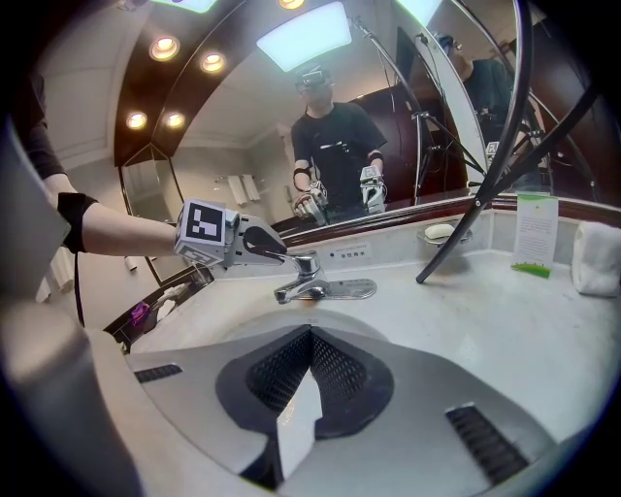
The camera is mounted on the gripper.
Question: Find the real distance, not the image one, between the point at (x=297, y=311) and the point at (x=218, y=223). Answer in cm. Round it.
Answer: 24 centimeters.

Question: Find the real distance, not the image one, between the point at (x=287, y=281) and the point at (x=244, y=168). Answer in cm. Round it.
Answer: 195 centimeters.

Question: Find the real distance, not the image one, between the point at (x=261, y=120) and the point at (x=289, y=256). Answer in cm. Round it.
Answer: 209 centimeters.

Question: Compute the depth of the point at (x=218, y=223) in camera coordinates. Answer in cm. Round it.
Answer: 20 centimeters.

